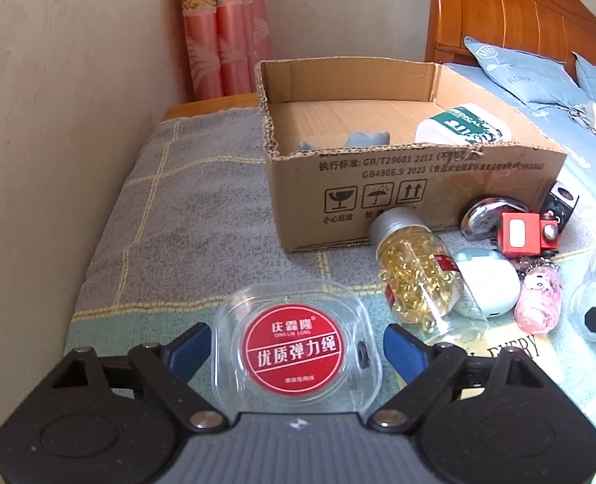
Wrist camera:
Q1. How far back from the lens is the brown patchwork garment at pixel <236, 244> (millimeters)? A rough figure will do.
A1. I don't see any brown patchwork garment in this image.

